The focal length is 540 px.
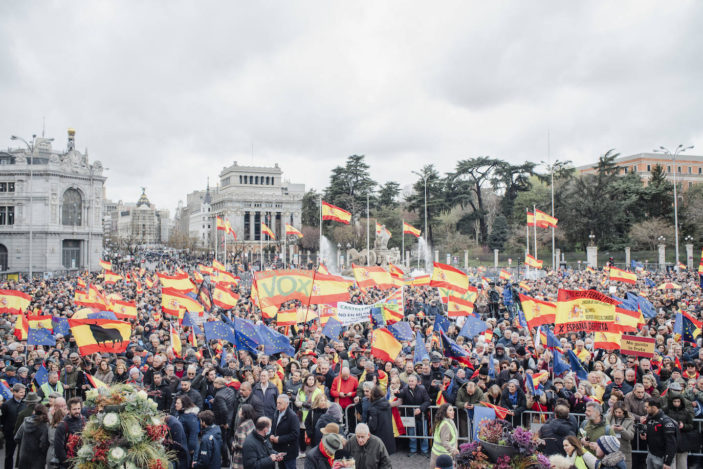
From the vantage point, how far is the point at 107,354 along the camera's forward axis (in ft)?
40.1

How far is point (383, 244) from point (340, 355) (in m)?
32.2

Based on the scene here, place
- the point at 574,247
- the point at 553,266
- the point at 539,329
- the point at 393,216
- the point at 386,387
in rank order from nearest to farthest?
the point at 386,387
the point at 539,329
the point at 553,266
the point at 574,247
the point at 393,216

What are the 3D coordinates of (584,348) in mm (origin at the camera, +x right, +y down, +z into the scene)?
(4622, 2263, 10633)

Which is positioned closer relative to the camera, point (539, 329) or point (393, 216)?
point (539, 329)

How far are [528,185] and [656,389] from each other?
55783 mm

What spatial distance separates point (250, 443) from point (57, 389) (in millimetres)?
4374

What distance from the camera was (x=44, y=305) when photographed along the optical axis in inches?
764

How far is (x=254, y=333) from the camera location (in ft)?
33.6

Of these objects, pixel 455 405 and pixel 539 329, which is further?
pixel 539 329

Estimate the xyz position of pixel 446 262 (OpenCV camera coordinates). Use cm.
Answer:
(990, 293, 5591)

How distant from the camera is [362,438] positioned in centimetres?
557

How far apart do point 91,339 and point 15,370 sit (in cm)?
133

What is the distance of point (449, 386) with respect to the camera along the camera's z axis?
26.1 feet

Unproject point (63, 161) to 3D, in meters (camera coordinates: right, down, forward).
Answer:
(-29.42, -7.48, 54.81)

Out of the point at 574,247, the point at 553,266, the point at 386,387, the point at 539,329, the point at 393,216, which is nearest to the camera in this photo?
the point at 386,387

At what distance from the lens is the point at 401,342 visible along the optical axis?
38.3 feet

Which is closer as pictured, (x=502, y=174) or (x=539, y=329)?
(x=539, y=329)

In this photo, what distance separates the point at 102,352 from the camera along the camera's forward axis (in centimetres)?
1030

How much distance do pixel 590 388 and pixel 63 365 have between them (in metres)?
9.33

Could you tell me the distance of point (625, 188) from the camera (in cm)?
5297

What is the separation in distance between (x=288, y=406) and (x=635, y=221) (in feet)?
178

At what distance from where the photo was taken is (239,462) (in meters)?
6.31
